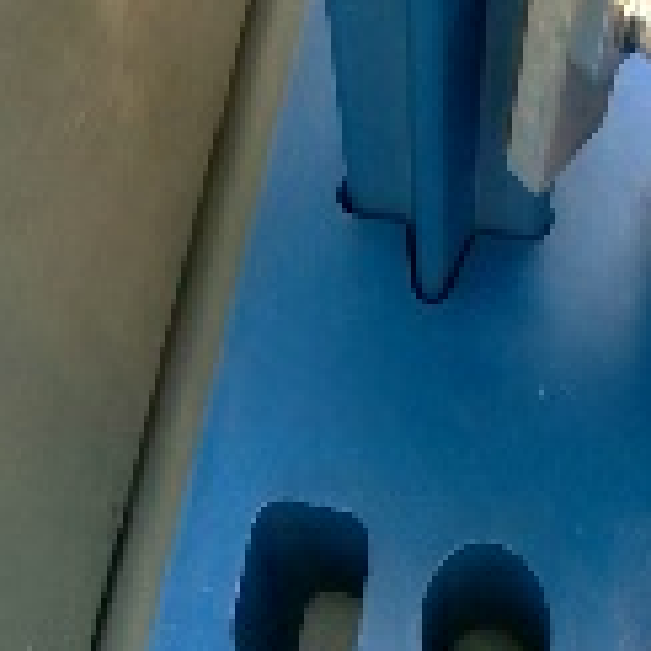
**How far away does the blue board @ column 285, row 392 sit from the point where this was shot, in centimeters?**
Approximately 17 cm

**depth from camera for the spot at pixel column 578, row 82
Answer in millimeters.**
Approximately 110 mm

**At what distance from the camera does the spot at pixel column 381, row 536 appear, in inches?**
Approximately 6 in

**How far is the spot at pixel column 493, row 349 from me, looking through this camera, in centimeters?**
Approximately 17 cm

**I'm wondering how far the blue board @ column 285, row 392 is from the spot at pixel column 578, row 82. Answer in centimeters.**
Approximately 8 cm

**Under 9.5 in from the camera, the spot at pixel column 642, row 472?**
Yes

